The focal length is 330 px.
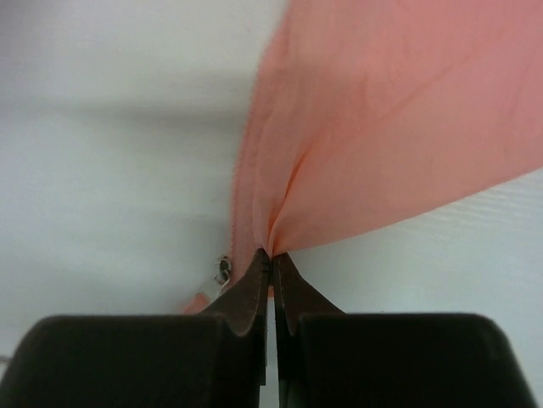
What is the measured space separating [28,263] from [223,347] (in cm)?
20.2

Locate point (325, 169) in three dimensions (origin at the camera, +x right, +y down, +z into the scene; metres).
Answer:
(0.021, -0.015, 0.138)

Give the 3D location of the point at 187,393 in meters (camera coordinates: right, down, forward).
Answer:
(-0.008, 0.017, 0.030)

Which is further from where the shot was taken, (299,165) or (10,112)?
(10,112)

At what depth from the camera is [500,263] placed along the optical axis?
0.139 meters

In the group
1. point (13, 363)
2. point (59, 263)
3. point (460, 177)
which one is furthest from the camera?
point (59, 263)

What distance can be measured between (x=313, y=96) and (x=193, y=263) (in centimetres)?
9.8

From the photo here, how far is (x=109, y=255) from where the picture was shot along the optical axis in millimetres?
175

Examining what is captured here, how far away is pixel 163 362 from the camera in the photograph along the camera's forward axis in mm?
31

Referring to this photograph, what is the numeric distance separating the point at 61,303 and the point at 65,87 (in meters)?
0.120

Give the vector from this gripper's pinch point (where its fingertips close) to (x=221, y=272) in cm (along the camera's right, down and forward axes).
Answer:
(-2.4, 0.9, 1.5)

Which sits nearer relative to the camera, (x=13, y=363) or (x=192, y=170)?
(x=13, y=363)

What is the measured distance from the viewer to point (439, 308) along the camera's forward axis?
14.9 cm

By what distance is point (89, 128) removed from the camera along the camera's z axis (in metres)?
0.159

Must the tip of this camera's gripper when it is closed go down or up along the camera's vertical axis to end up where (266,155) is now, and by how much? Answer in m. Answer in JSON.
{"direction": "up", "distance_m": 0.045}

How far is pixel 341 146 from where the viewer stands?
0.136m

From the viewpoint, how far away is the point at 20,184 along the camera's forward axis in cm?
17.5

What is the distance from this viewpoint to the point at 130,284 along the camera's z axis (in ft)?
0.582

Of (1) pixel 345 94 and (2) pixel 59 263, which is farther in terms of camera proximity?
(2) pixel 59 263

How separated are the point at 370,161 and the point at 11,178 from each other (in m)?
0.183

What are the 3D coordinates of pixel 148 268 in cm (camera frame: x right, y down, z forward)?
(-6.6, 3.2, 17.3)

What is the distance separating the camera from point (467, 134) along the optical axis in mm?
125

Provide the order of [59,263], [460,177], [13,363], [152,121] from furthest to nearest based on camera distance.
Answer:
[59,263], [152,121], [460,177], [13,363]

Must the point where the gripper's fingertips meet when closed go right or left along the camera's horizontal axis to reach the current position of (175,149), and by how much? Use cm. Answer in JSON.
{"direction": "left", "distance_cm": 4.4}

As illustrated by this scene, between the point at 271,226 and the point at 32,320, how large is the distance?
0.164 m

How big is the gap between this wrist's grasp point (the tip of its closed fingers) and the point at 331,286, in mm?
32

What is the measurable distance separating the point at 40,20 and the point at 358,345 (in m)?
0.190
